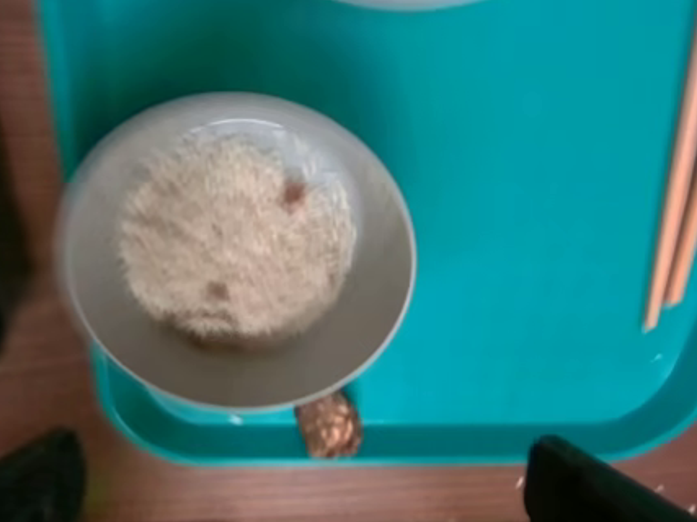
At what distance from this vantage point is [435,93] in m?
0.209

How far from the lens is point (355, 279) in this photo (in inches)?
8.66

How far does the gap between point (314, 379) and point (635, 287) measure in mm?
161

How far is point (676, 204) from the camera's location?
0.239m

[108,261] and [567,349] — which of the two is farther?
[567,349]

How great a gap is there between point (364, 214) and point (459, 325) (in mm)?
83

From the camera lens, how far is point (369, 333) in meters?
0.208

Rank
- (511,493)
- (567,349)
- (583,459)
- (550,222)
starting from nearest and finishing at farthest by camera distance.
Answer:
(583,459) < (550,222) < (567,349) < (511,493)

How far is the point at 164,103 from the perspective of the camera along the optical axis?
7.60 inches

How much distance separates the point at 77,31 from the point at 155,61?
0.090 ft

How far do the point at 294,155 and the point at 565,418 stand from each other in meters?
0.208

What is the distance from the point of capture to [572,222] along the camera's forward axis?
242 millimetres

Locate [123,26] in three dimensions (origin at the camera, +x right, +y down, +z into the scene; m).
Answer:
(-0.081, -0.084, 0.184)

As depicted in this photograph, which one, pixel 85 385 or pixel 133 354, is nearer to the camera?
pixel 133 354

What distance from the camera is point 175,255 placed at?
0.665 feet

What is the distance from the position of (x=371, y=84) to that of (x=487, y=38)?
0.150ft

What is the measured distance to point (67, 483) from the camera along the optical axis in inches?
3.34

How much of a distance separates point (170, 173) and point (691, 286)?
245mm

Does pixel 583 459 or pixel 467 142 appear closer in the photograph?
pixel 583 459

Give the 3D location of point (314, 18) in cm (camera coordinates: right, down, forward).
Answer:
(-1.3, -8.8, 19.2)

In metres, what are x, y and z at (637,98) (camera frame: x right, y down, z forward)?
(0.115, -0.065, 0.221)

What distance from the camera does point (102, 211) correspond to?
182mm

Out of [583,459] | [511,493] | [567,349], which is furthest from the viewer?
[511,493]
